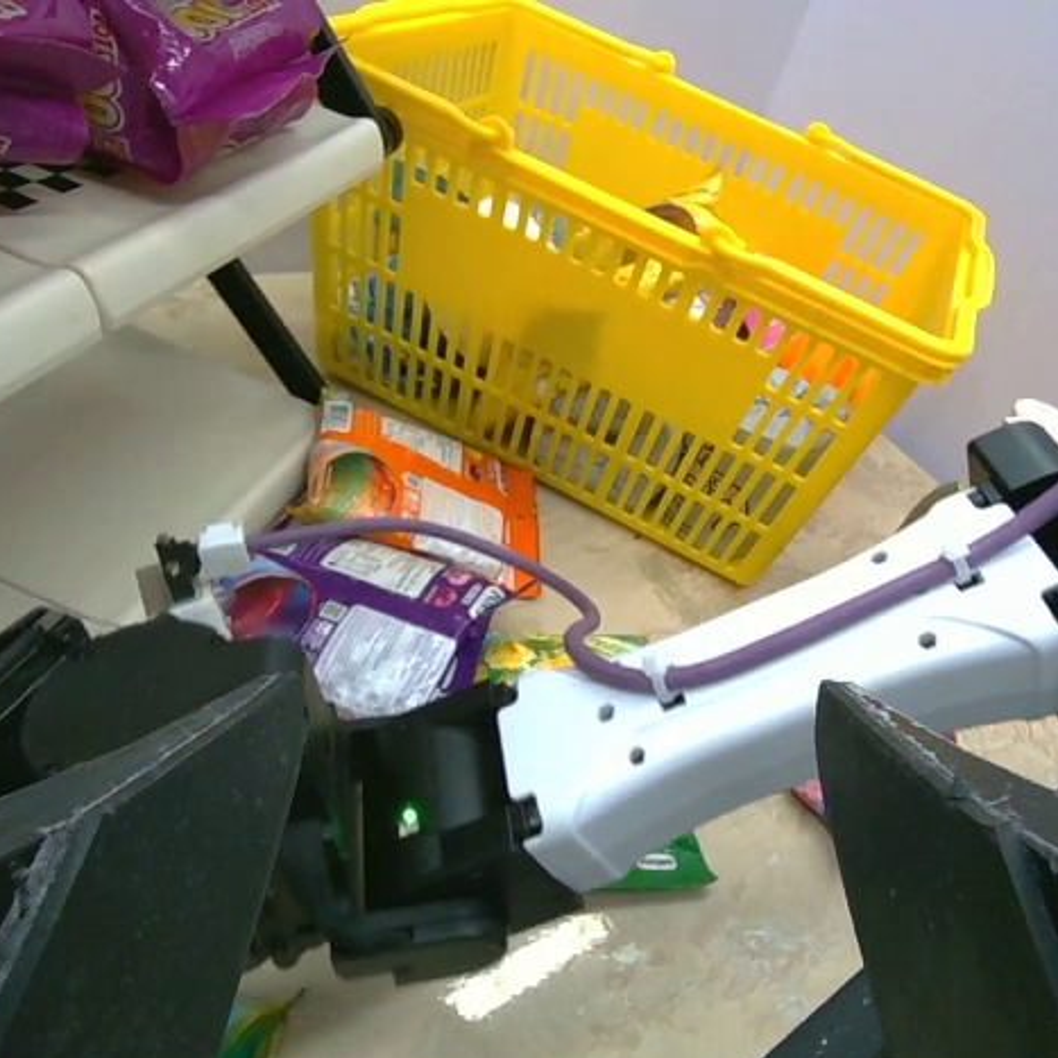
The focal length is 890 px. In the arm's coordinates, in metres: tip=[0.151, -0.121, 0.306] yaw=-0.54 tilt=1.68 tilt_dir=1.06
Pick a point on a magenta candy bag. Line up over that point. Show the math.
Magenta candy bag: pixel (220, 69)
Where the gripper would land: below the picture
Error right in the picture ≈ -0.144 m
Error up in the picture ≈ 0.294 m
Picture right, in the arm's axes = (cos(yaw), sin(yaw)) = (cos(-0.54), sin(-0.54)) = (0.858, -0.514)
Picture up, in the arm's axes = (-sin(yaw), cos(yaw)) = (0.514, 0.858)
Move = error right * picture right + error up * picture up = -0.144 * (0.858, -0.514) + 0.294 * (0.514, 0.858) = (0.028, 0.326) m
New position = tip + move = (0.151, -0.121) + (0.028, 0.326) = (0.179, 0.205) m
Distance to move = sqrt(0.028^2 + 0.326^2) = 0.327 m
Lined up already (within 0.02 m)? 0.327 >= 0.02, so no
